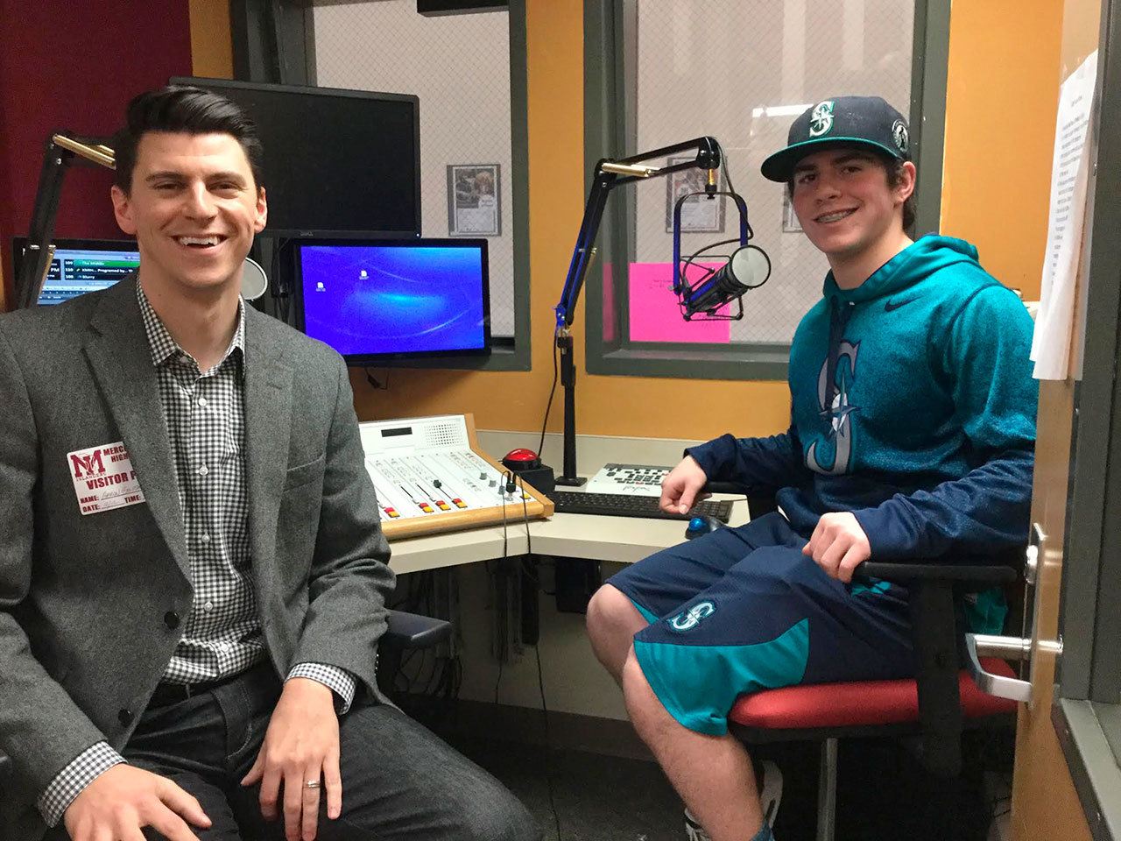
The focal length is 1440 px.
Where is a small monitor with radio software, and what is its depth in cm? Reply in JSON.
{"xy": [82, 267], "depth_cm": 282.4}
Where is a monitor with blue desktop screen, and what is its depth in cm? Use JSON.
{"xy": [396, 297], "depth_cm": 323.7}
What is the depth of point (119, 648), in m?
2.201
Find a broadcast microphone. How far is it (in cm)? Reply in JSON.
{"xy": [728, 281], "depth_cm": 290.6}
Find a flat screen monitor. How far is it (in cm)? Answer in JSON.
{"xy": [333, 159], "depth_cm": 312.1}
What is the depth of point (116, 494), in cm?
220.2
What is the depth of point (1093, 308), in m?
1.696
